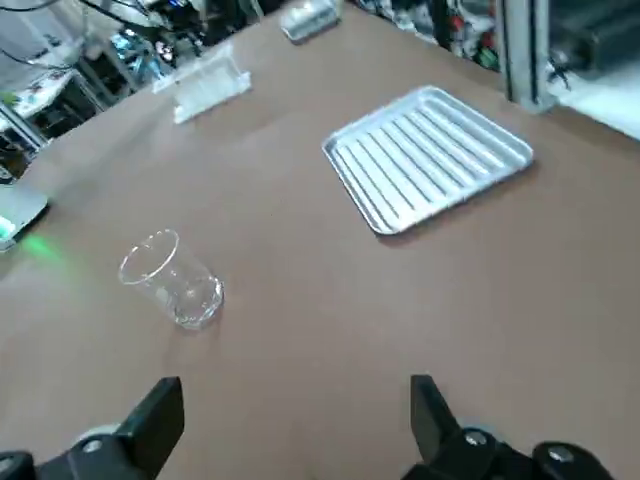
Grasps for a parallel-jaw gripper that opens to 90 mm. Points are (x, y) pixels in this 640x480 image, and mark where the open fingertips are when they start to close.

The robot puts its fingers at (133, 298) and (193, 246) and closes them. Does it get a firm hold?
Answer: Yes

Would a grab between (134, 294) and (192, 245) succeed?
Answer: Yes

